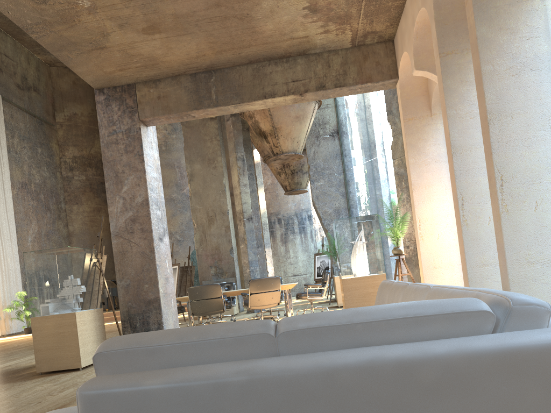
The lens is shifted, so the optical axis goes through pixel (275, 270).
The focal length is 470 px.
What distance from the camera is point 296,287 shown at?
19936mm

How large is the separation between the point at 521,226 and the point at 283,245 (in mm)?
16559

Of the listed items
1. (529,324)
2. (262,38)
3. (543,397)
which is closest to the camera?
(543,397)

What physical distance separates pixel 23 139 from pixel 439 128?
17.5 metres

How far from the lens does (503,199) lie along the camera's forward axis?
3.52 meters

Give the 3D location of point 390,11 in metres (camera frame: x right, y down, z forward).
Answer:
(1.38, -3.11, 5.67)

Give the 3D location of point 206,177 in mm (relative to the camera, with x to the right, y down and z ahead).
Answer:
(-1992, -2708, 13727)

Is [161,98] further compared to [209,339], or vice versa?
[161,98]

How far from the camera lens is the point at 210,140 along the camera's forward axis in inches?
541

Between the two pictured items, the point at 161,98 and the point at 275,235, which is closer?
the point at 161,98

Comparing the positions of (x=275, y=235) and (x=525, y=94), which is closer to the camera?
(x=525, y=94)

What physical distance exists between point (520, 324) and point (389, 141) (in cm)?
1506

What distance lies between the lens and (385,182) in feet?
87.0

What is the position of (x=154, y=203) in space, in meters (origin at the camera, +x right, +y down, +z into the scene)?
(-1.77, -0.99, 6.95)

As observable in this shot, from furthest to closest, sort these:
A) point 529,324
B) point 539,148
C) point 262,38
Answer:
point 262,38 > point 539,148 > point 529,324

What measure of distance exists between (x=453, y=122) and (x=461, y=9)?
1.08 m

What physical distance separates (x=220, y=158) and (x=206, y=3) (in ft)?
28.5

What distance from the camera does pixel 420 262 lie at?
21.2 ft

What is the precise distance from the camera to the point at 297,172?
50.7 feet

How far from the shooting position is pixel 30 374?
19.9ft

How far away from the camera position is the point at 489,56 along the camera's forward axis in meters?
3.54

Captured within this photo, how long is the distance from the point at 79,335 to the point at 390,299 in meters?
4.36

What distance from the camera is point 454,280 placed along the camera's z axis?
637 cm
